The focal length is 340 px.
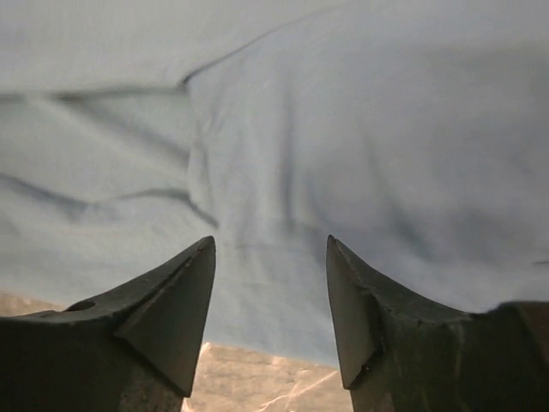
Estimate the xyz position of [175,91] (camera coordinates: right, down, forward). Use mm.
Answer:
(-66, -70, 208)

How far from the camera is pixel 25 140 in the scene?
0.238 metres

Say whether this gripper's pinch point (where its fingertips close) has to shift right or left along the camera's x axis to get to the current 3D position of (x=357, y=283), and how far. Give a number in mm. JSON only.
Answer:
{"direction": "right", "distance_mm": 26}

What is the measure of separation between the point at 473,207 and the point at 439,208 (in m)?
0.018

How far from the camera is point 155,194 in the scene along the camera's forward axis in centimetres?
22.8

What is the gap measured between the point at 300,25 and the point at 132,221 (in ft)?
0.552

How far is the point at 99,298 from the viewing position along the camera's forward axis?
0.084 metres

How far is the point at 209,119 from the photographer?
0.208 meters

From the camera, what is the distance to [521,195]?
0.181m

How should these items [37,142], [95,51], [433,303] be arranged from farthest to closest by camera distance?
[37,142] > [95,51] > [433,303]

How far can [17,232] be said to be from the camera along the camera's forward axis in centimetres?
26.0

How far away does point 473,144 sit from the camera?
181mm

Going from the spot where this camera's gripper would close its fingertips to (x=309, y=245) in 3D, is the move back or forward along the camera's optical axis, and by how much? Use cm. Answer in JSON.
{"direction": "forward", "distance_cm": 6.5}

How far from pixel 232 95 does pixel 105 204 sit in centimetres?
12.2

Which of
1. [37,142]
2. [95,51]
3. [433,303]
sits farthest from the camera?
[37,142]

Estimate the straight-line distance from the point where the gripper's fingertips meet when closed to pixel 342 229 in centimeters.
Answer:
7.3

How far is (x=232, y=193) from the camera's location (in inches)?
8.53

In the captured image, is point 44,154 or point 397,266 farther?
point 44,154

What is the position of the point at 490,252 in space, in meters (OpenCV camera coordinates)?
(0.120, 0.028, 0.192)

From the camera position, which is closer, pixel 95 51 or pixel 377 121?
pixel 377 121

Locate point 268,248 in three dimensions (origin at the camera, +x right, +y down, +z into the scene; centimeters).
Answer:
(-0.9, 2.9, 22.0)

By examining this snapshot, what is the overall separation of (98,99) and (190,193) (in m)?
0.086

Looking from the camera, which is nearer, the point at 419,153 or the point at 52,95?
the point at 419,153

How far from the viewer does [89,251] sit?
0.824 feet

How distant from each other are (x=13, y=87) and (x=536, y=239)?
13.36 inches

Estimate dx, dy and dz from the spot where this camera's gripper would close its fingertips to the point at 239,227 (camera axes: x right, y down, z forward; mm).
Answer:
(-22, -3, 72)

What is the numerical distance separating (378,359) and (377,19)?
0.171 meters
